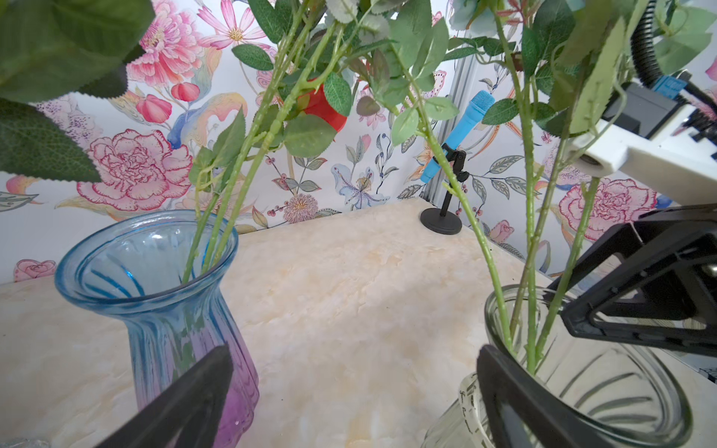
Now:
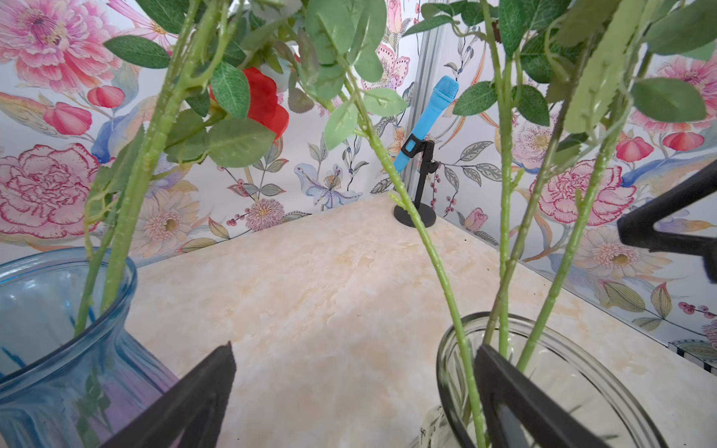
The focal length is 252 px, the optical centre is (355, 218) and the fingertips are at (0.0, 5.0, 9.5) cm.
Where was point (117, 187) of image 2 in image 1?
[222, 164]
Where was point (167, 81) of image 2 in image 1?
[272, 82]
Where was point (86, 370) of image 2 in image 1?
[182, 314]
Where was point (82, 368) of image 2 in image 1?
[179, 311]
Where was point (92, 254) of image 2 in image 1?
[200, 216]
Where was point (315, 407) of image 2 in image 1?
[349, 382]
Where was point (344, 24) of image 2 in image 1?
[409, 44]
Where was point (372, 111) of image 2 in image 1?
[431, 116]
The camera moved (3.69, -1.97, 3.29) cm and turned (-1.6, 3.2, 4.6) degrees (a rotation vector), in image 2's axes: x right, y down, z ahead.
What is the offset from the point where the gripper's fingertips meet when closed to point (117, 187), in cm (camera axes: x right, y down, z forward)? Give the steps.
In image 1: (222, 164)
Lens distortion: small
Corrected for the turn = (222, 164) rotated by (1.6, -3.2, -4.6) degrees = (198, 167)
Parallax in x = 198 - 117 = 81 px
Pixels from centre = 198 - 355 = -157 px
Depth = (focal length * move right - pixels from centre * move ahead) / parallax = (252 * 3.69 - (-157) * 3.29) / 81 = (929.88 - (-516.53)) / 81 = 1446.41 / 81 = 17.9 cm
Right of the camera: about -16.9 cm
Down from the camera: about -2.0 cm
Offset = (right, down, depth) - fingertips = (-16.9, -2.0, 17.9) - (0.0, 5.0, 9.5) = (-16.9, -7.0, 8.4) cm
Between the fingers? no
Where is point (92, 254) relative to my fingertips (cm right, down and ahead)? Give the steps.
In image 1: (200, 216)
Lens distortion: small
Corrected for the turn = (200, 216) rotated by (1.6, -3.2, -4.6) degrees = (180, 222)
Parallax in x = 180 - 92 = 88 px
Pixels from centre = 180 - 355 = -175 px
Depth = (focal length * move right - pixels from centre * move ahead) / parallax = (252 * 3.69 - (-175) * 3.29) / 88 = (929.88 - (-575.75)) / 88 = 1505.63 / 88 = 17.1 cm
Right of the camera: about -17.9 cm
Down from the camera: about 2.3 cm
Offset = (right, down, depth) - fingertips = (-17.9, 2.3, 17.1) - (0.0, 5.0, 9.5) = (-17.9, -2.7, 7.6) cm
Between the fingers? no
